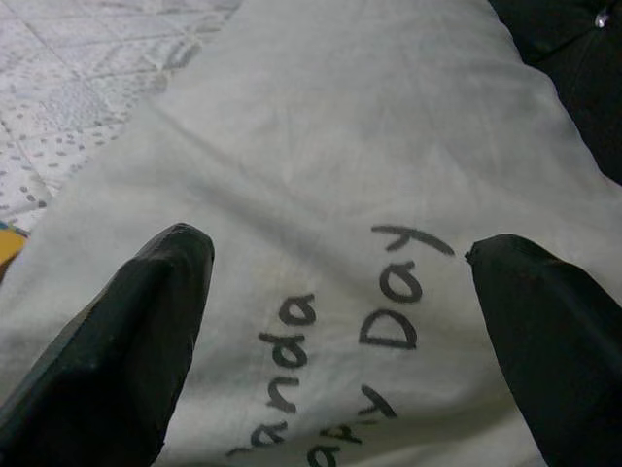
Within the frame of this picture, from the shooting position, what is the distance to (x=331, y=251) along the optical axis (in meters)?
0.167

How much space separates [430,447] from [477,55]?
0.237 meters

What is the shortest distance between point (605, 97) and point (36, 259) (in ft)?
1.470

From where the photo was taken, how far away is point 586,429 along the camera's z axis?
64 millimetres

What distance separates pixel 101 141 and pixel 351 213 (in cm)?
34.0

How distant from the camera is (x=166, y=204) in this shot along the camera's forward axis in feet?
0.624

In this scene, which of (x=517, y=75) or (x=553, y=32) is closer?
(x=517, y=75)

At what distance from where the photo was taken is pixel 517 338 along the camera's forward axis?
82mm

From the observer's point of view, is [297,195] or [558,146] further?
[558,146]

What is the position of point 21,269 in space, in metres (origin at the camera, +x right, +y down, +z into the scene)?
(-0.143, 0.018, 0.194)

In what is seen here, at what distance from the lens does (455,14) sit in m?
0.316

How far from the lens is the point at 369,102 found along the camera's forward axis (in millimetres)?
209

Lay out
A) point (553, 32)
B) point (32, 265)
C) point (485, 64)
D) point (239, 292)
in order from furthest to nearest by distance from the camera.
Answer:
1. point (553, 32)
2. point (485, 64)
3. point (32, 265)
4. point (239, 292)

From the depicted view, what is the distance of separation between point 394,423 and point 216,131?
162 millimetres

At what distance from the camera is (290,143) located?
193mm

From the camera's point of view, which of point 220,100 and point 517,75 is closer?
point 220,100

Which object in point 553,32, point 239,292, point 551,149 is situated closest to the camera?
point 239,292

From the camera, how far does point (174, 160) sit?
0.656ft

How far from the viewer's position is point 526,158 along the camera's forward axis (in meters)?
0.201

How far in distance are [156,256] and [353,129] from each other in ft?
0.464

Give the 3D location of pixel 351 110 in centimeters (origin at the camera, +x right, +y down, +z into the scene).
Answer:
(2.0, -6.3, 20.5)

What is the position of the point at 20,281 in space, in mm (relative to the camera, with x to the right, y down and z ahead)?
(-142, 24, 191)

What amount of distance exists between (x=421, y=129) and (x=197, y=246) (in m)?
0.145
